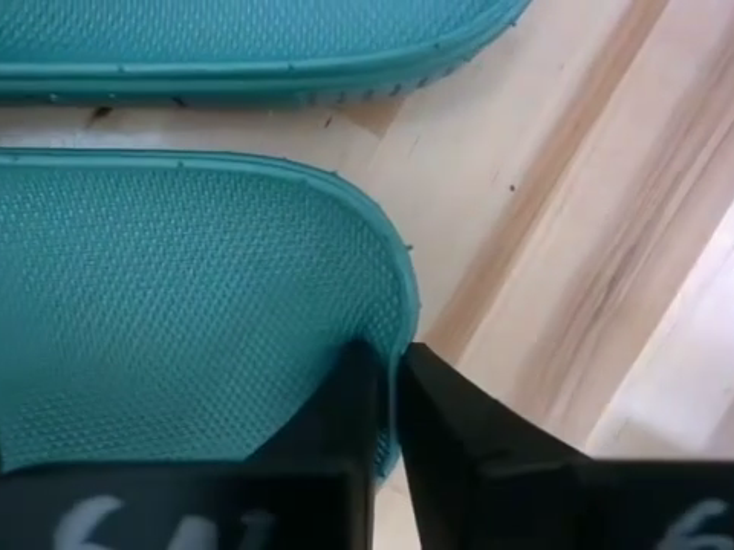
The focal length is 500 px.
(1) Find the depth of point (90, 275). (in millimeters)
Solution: Point (90, 275) sits about 94 mm away.
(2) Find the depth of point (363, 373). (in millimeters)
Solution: Point (363, 373) sits about 87 mm away.
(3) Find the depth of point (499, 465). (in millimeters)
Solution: Point (499, 465) sits about 57 mm away.
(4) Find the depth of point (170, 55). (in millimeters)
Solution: Point (170, 55) sits about 92 mm away.
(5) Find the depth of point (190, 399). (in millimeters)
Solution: Point (190, 399) sits about 102 mm away.
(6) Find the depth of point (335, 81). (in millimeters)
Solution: Point (335, 81) sits about 99 mm away.
